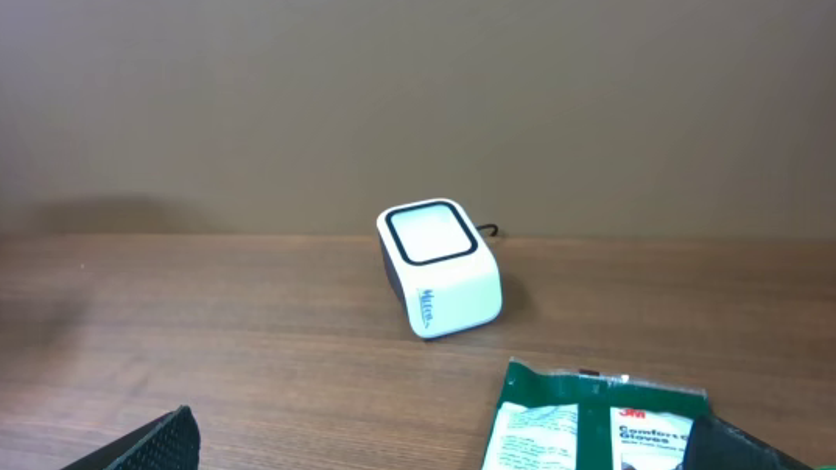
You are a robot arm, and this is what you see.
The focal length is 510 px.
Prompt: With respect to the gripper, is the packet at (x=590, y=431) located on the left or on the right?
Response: With respect to the fingers, the packet at (x=590, y=431) is located on the right.

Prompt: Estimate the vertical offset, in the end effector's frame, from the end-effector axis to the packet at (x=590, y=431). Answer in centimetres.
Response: In the gripper frame, the vertical correction needed to align with the packet at (x=590, y=431) is 15.4 cm down.

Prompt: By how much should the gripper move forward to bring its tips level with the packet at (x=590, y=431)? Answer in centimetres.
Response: Moving straight along its axis, the tool tip reaches the level of the packet at (x=590, y=431) after 16.1 cm.

